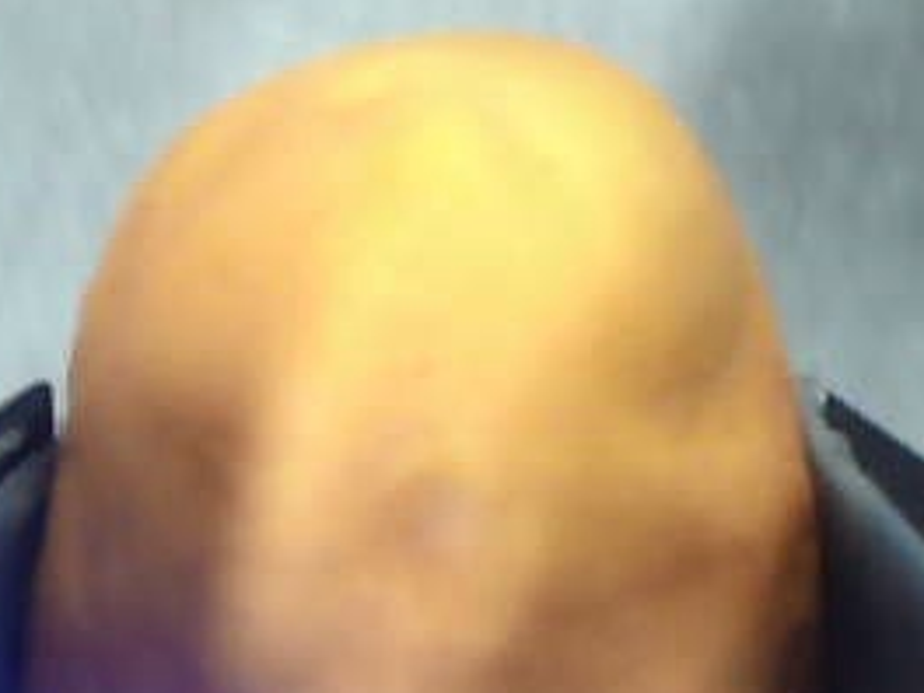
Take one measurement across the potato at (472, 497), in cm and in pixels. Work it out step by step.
Physical span ≈ 5.5 cm
Endpoints: (53, 493), (812, 501)
Apparent span = √((812 - 53)² + (501 - 493)²) = 759 px
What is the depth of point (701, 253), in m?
0.112
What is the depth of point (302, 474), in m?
0.092
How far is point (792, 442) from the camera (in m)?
0.116
